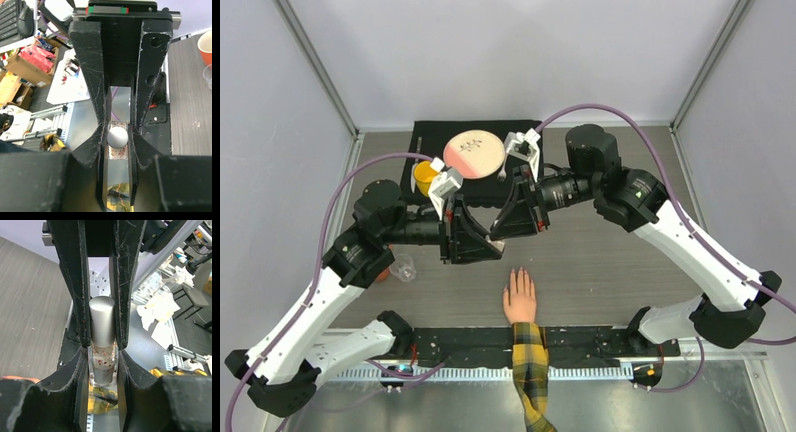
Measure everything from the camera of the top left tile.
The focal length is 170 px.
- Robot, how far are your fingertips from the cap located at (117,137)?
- 3.0 cm
